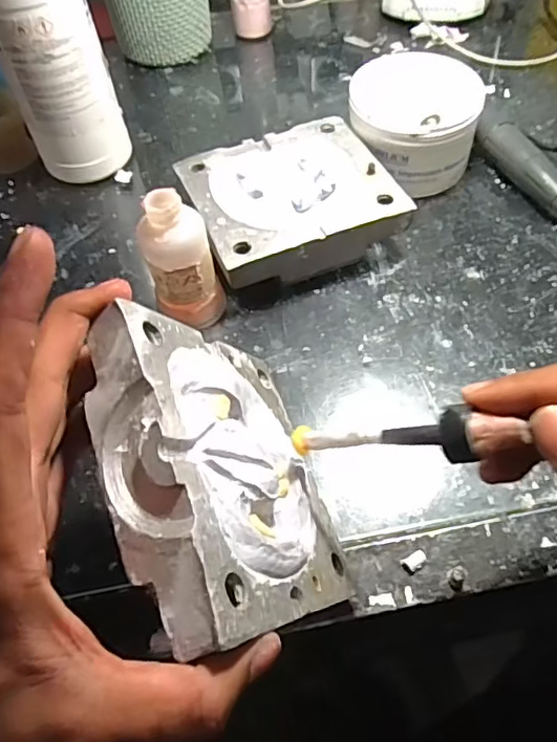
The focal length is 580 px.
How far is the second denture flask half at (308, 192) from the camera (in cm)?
39.6
